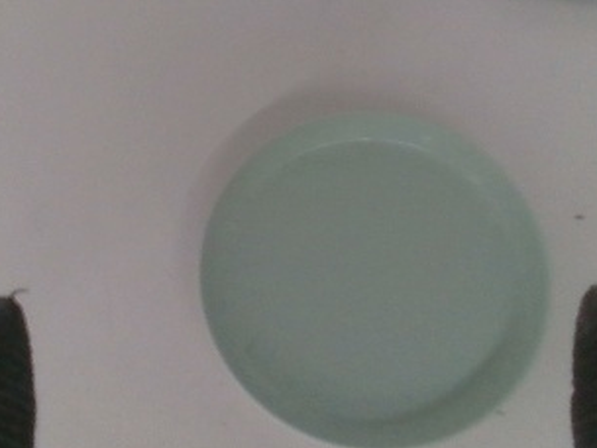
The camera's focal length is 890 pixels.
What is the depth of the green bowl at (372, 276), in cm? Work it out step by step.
Physical span: about 18.6 cm
Opposite edges: (201, 280), (546, 280)
Apparent span = 546 - 201 = 345 px
Depth = focal length * physical span / apparent span = 890 * 18.6 / 345 = 48.0 cm
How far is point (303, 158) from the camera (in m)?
0.516
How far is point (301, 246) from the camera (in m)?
0.491
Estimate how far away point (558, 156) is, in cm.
52.9
